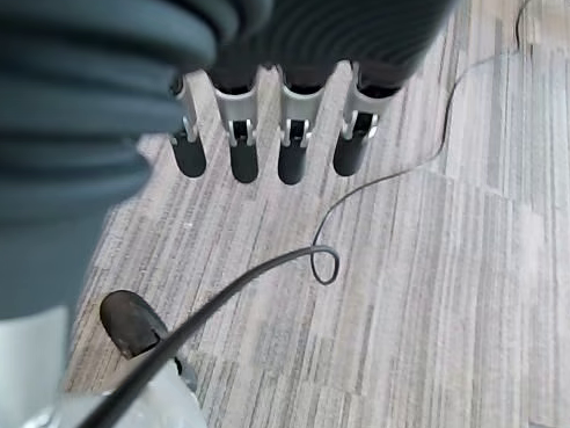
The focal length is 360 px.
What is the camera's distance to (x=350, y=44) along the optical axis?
3.39 inches

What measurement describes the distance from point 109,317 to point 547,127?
99.4 centimetres

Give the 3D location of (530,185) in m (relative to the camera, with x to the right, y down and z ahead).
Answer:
(0.517, -0.060, 0.818)

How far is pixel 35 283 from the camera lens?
63mm

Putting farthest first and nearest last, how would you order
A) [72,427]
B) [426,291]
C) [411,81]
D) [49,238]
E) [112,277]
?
[411,81] > [426,291] > [112,277] > [72,427] > [49,238]

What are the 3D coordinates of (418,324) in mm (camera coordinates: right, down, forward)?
(229, 190, 640)

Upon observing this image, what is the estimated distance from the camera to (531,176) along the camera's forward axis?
82.7 centimetres

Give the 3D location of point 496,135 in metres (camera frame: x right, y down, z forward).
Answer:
(0.460, -0.171, 0.845)

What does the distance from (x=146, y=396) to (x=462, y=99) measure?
0.862 meters

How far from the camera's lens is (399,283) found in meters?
0.659

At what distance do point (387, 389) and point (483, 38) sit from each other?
2.778ft

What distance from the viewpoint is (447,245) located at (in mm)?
715

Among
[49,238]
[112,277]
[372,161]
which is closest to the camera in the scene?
[49,238]

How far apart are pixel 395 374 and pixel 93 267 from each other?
50.4cm

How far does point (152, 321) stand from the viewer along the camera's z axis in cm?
50.2

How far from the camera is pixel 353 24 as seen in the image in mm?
81

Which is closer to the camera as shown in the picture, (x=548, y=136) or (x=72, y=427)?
(x=72, y=427)

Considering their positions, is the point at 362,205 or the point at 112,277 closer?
the point at 112,277

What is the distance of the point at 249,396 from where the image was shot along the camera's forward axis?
530mm

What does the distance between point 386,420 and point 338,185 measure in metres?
0.402

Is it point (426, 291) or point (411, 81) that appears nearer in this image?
point (426, 291)

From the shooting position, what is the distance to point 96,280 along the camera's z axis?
1.713ft
